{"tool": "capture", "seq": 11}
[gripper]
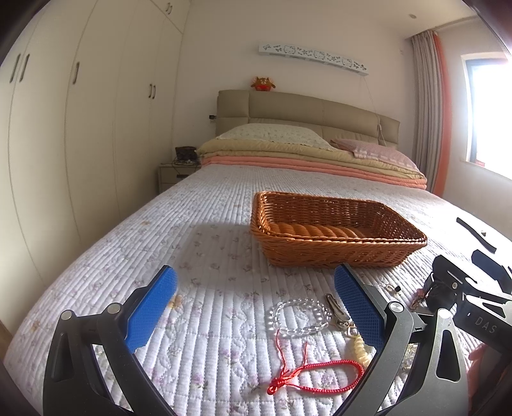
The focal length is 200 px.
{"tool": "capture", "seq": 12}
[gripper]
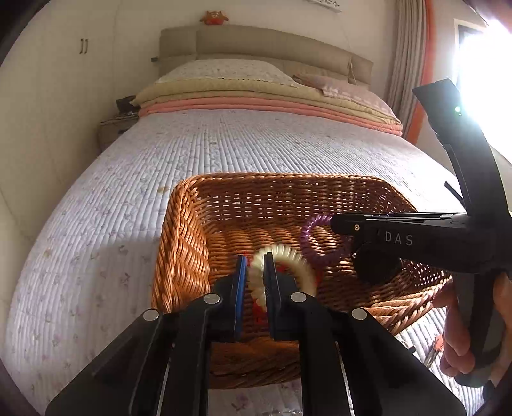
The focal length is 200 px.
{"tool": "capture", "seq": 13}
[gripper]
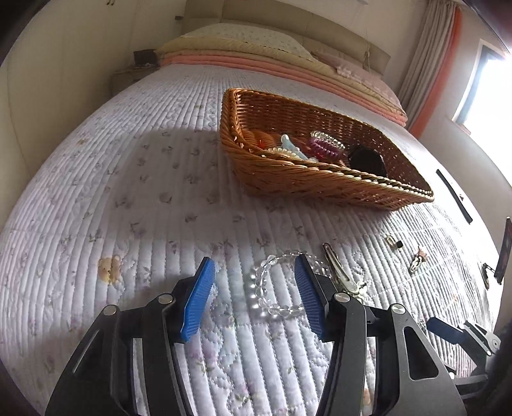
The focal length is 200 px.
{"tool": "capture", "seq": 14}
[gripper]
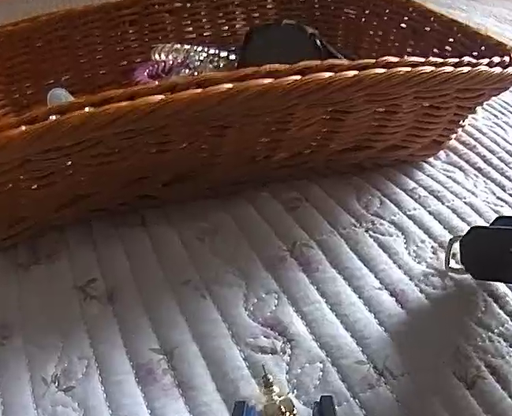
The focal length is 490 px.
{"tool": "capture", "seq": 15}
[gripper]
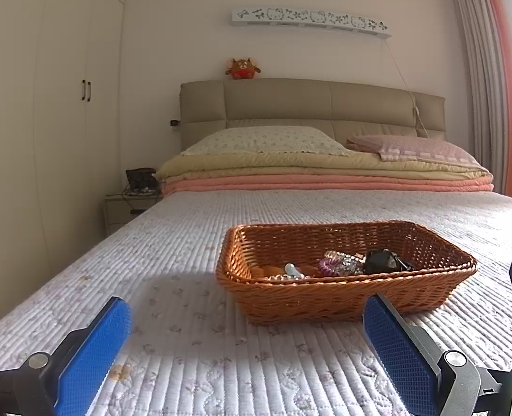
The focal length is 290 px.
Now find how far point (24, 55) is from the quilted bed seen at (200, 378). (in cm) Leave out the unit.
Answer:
137.1
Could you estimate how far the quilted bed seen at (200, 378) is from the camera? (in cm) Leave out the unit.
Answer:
20.1
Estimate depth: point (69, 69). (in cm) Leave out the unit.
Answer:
118.9
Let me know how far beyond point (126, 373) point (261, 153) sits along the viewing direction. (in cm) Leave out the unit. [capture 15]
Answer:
100.8
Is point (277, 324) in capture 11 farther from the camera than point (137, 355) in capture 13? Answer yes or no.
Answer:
yes
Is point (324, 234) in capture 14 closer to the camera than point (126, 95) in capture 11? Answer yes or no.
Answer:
yes
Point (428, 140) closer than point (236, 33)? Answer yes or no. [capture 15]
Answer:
yes
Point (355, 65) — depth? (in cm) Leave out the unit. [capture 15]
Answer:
181.3
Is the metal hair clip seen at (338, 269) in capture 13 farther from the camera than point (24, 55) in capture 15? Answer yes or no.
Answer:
no
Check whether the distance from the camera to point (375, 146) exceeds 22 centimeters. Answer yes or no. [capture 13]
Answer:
yes
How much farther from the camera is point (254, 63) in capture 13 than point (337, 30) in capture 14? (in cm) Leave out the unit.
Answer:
47.3
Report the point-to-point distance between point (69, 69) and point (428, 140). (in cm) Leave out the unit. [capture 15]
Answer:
198.2
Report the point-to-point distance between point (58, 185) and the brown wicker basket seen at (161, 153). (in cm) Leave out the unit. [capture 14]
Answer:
3.9
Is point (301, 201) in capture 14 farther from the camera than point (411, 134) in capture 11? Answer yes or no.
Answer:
no
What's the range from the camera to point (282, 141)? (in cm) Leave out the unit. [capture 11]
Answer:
112.8
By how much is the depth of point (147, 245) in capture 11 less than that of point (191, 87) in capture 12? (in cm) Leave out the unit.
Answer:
47.4
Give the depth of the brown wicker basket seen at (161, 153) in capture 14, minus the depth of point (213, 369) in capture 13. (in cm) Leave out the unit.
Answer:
8.5
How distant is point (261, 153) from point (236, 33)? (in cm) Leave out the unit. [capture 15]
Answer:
114.4
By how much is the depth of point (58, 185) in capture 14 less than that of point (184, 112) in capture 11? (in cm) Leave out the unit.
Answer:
155.8
